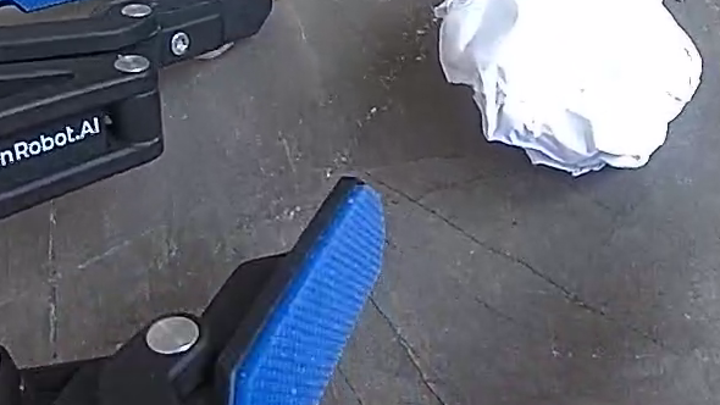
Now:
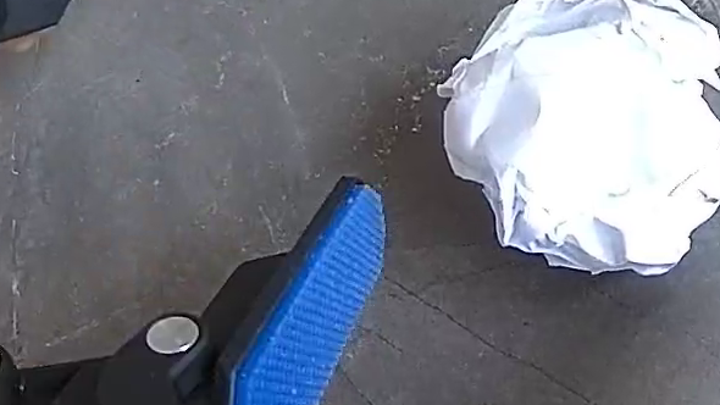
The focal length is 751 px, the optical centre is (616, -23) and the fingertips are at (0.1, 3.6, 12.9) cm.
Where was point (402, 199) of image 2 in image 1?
[403, 116]
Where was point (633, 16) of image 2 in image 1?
out of view
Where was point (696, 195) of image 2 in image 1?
[662, 95]
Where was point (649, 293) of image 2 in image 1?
[626, 193]
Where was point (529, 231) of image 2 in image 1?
[509, 122]
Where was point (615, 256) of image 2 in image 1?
[587, 145]
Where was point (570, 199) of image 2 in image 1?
[545, 95]
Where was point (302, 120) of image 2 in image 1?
[317, 55]
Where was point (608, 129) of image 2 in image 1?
[580, 33]
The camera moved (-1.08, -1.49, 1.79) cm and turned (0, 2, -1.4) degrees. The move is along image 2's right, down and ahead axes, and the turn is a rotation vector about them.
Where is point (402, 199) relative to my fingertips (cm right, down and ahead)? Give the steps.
Match in image 1: (403, 116)
Lens distortion: too large to triangulate
Depth ≈ 14.7 cm
Right of the camera ≈ -4.5 cm
Down from the camera ≈ 4.6 cm
Offset = (right, down, depth) - fingertips = (-4.5, 4.6, 14.7) - (0.1, 3.6, 12.9) = (-4.6, 1.0, 1.8) cm
Between the fingers? maybe
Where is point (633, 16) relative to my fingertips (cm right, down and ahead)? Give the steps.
Match in image 1: out of view, so can't triangulate
Depth ≈ 13.0 cm
Right of the camera = (x - centre x) · depth / focal length = (633 - 616) · 13.0 / 751 = 0.3 cm
Down from the camera = (y - centre y) · depth / focal length = (16 - (-23)) · 13.0 / 751 = 0.7 cm
Offset = (right, down, depth) - fingertips = (0.3, 0.7, 13.0) - (0.1, 3.6, 12.9) = (0.2, -2.9, 0.1) cm
Between the fingers? no
